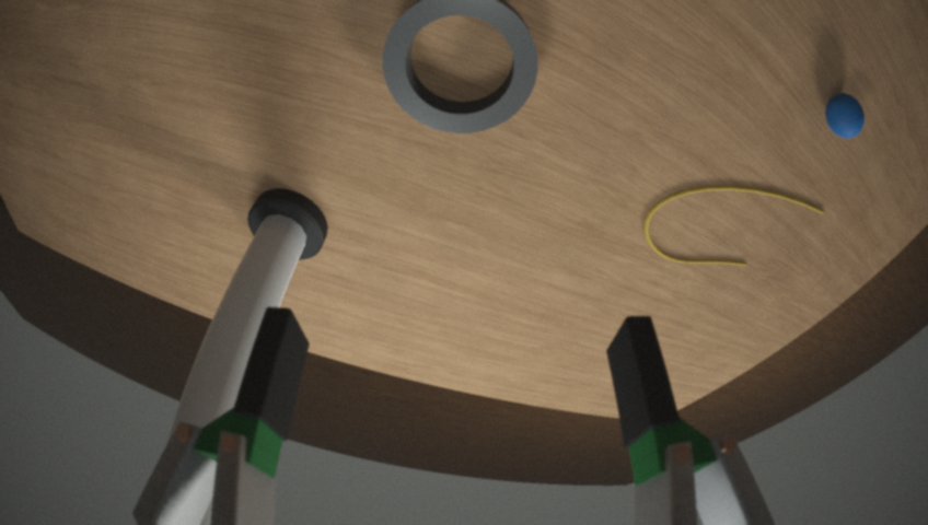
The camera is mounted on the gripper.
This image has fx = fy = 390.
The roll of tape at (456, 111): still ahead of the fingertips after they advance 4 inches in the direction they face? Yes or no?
Yes

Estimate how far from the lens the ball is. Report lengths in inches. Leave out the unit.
8.3

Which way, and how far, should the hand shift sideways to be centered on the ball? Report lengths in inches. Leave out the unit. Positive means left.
-13.2

